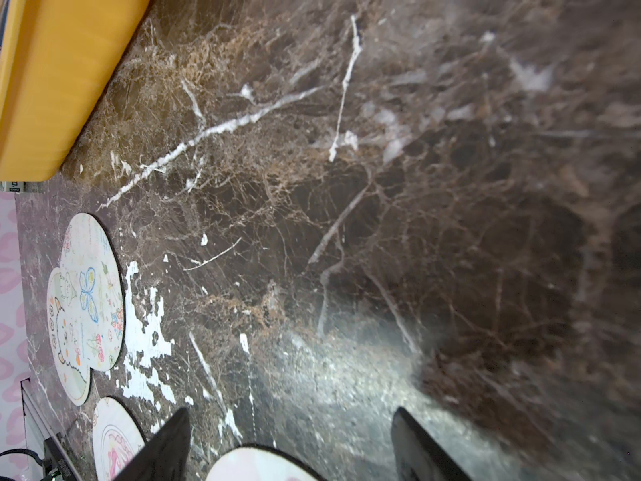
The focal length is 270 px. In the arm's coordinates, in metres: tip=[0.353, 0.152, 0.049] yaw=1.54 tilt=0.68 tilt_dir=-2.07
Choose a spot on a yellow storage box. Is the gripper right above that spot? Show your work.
Yellow storage box: at (65, 41)
Where the gripper would land: (340, 342)
Gap right in the image ≈ -0.197 m
Gap up in the image ≈ 0.161 m
Image right, in the arm's axes = (cos(yaw), sin(yaw)) = (cos(1.54), sin(1.54)) = (0.031, 1.000)
Image up, in the arm's axes = (-sin(yaw), cos(yaw)) = (-1.000, 0.031)
Move = gap right * image right + gap up * image up = -0.197 * (0.031, 1.000) + 0.161 * (-1.000, 0.031) = (-0.167, -0.192) m
Goal = tip + move = (0.353, 0.152) + (-0.167, -0.192) = (0.186, -0.040) m
Length of the move = sqrt((-0.167)^2 + (-0.192)^2) = 0.254 m
Lined up (within 0.02 m)? 0.254 >= 0.02, so no
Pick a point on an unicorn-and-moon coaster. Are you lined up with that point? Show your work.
Unicorn-and-moon coaster: at (87, 323)
Where the gripper would land: (340, 342)
Gap right in the image ≈ -0.320 m
Gap up in the image ≈ -0.080 m (measured in the arm's xy plane; from this camera angle, the point appears above the landing spot)
Image right, in the arm's axes = (cos(yaw), sin(yaw)) = (cos(1.54), sin(1.54)) = (0.031, 1.000)
Image up, in the arm's axes = (-sin(yaw), cos(yaw)) = (-1.000, 0.031)
Move = gap right * image right + gap up * image up = -0.320 * (0.031, 1.000) + (-0.080) * (-1.000, 0.031) = (0.070, -0.322) m
Goal = tip + move = (0.353, 0.152) + (0.070, -0.322) = (0.423, -0.170) m
Length of the move = sqrt(0.070^2 + (-0.322)^2) = 0.330 m
Lined up (within 0.02 m)? 0.330 >= 0.02, so no
